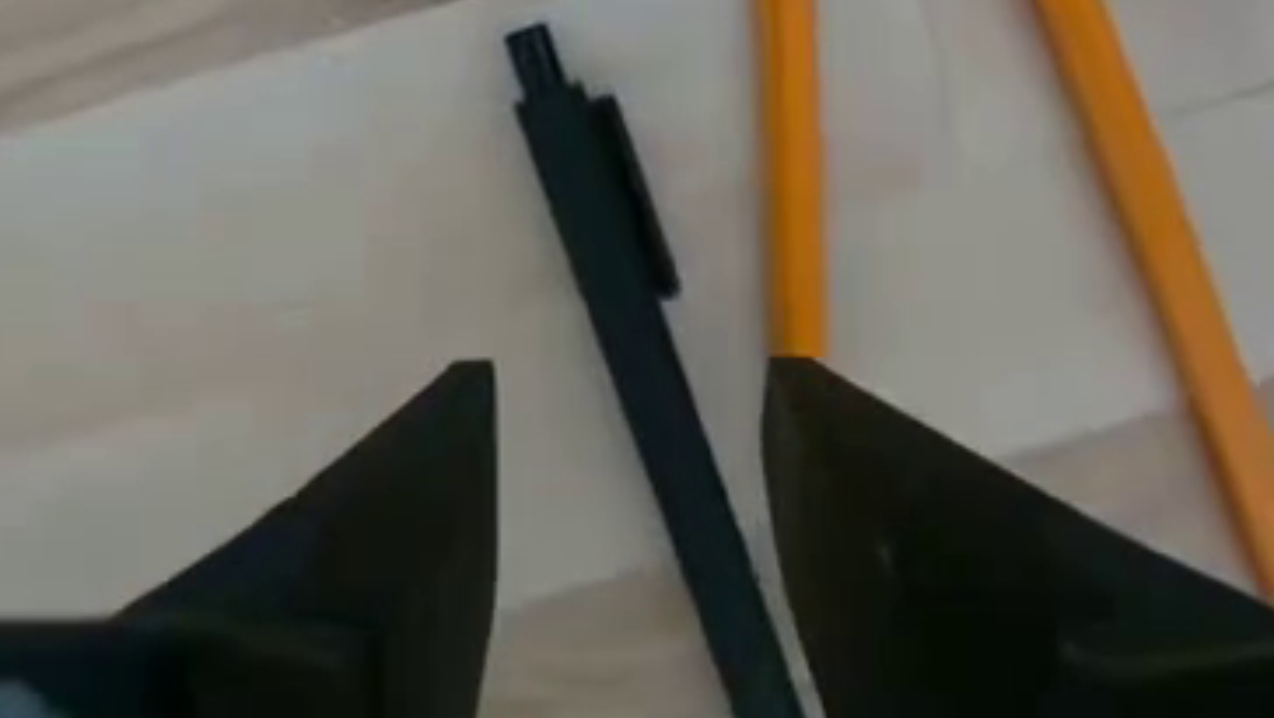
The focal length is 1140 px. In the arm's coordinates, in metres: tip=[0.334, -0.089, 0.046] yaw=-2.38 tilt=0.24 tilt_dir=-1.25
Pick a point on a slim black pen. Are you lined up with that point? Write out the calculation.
Slim black pen: at (638, 344)
Where the gripper would land: (573, 299)
Offset right in the image ~ 0.009 m
Offset up in the image ~ -0.007 m
Image right, in the arm's axes = (cos(yaw), sin(yaw)) = (cos(-2.38), sin(-2.38)) = (-0.724, -0.690)
Image up, in the arm's axes = (-sin(yaw), cos(yaw)) = (0.690, -0.724)
Move = offset right * image right + offset up * image up = 0.009 * (-0.724, -0.690) + (-0.007) * (0.690, -0.724) = (-0.011, -0.001) m
New position = tip + move = (0.334, -0.089) + (-0.011, -0.001) = (0.323, -0.090) m
Distance to move = sqrt((-0.011)**2 + (-0.001)**2) = 0.011 m
Lined up (within 0.02 m)? 0.011 < 0.02, so yes
